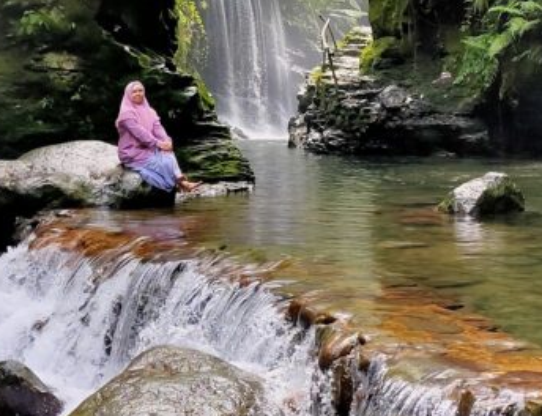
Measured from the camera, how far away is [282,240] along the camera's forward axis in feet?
25.2

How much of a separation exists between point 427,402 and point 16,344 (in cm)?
439

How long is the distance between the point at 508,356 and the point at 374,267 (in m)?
2.23

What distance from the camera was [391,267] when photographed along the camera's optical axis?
6.51 m

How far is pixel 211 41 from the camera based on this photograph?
104 ft

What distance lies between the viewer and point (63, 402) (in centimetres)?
588

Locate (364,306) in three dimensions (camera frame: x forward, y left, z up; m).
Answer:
(5.25, -0.57, -0.60)

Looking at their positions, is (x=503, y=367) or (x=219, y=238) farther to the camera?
(x=219, y=238)

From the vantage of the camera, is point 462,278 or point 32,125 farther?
point 32,125

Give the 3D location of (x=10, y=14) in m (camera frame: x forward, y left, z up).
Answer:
(11.45, 3.67, 2.71)

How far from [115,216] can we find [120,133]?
1207mm

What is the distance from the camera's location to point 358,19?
4065cm

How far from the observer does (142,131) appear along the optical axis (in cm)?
1002

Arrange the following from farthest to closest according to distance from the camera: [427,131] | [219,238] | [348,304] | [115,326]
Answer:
[427,131] > [219,238] > [115,326] > [348,304]

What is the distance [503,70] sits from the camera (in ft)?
58.6

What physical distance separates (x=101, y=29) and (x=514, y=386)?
967 cm

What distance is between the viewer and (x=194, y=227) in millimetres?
8546

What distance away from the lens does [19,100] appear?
11.5 m

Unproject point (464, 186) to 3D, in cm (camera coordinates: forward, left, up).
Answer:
(956, -214, 25)

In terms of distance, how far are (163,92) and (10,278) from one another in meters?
5.20

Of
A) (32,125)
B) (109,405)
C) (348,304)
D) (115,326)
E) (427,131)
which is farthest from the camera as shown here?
(427,131)

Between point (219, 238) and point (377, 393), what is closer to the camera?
point (377, 393)

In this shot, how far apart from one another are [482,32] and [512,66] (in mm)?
1285
